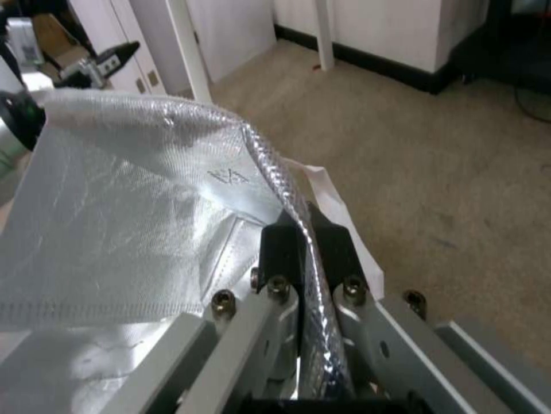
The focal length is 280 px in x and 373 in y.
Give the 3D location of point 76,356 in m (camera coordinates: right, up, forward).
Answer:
(-0.131, -0.073, 0.181)

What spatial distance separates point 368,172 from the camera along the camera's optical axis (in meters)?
0.757

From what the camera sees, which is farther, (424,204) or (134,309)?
(424,204)

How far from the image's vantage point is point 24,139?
0.375 m

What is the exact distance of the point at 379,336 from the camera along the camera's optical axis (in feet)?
0.266

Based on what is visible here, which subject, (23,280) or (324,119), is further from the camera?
(324,119)

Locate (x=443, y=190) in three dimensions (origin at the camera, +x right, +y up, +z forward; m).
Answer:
(0.400, 0.030, 0.658)

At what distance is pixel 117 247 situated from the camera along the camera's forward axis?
190 mm

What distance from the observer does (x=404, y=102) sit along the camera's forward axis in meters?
0.889

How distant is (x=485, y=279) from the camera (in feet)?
1.686

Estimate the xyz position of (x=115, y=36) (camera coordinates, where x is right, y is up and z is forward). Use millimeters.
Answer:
(-640, 510, 1104)

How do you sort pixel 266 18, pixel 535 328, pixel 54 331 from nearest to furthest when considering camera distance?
pixel 54 331 → pixel 535 328 → pixel 266 18

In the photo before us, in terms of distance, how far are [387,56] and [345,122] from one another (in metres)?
0.255

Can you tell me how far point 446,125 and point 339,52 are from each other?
1.749 ft

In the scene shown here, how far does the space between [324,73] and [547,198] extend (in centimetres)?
78.6

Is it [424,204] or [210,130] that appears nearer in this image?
[210,130]

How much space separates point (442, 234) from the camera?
591 millimetres

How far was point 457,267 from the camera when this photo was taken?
54.2 cm

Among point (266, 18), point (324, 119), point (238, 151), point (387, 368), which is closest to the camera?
point (387, 368)

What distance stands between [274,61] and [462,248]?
1065mm

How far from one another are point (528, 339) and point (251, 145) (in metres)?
0.541

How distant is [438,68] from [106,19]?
120.4cm

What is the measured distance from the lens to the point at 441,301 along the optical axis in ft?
1.665
